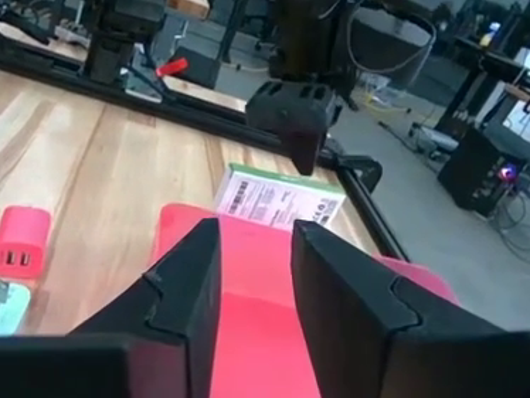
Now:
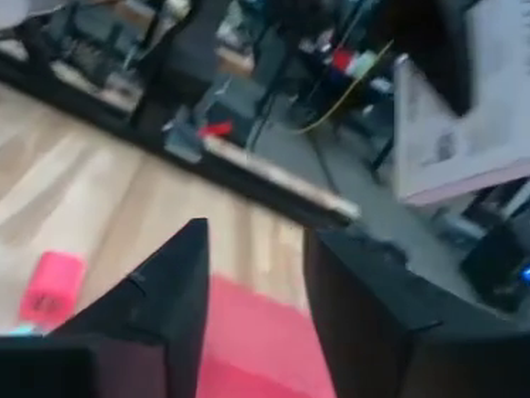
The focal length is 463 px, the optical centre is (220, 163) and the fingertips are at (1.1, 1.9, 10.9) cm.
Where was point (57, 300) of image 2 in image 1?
[28, 254]
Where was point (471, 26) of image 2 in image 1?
out of view
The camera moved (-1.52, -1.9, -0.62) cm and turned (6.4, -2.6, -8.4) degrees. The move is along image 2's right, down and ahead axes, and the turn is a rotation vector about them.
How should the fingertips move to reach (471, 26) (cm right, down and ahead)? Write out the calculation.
Same point in image 1: out of view, so can't triangulate
Depth ≈ 21.6 cm
Right of the camera = (x - centre x) · depth / focal length = (471 - 220) · 21.6 / 463 = 11.7 cm
Down from the camera = (y - centre y) · depth / focal length = (26 - 163) · 21.6 / 463 = -6.4 cm
From the fingertips = (right, down, depth) - fingertips = (11.7, -6.4, 21.6) - (1.1, 1.9, 10.9) = (10.6, -8.3, 10.7) cm
Between the fingers? no
